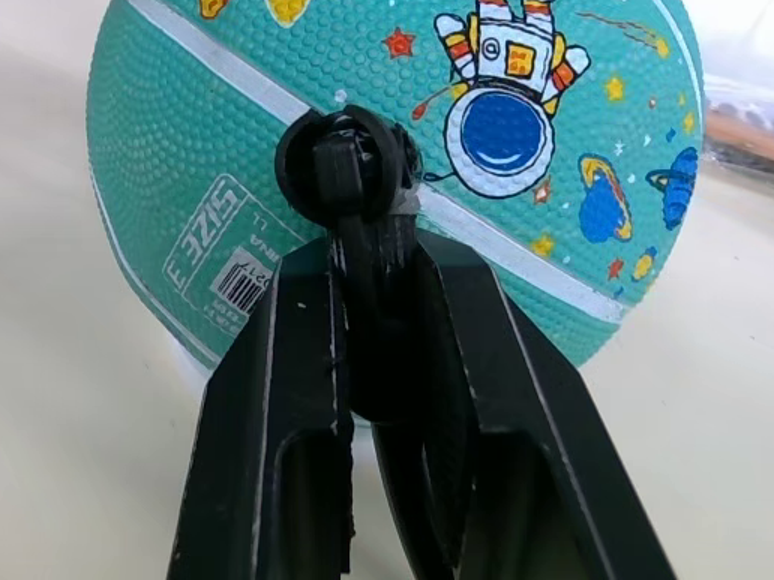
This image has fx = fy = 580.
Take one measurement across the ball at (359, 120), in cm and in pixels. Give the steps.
Real size ≈ 14.2 cm
Opposite edges: (87, 123), (701, 118)
Size in the image = sqrt((701 - 87)^2 + (123 - 118)^2) = 614 px
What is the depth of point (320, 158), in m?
0.086
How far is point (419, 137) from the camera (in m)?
0.104
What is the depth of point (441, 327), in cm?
7.0
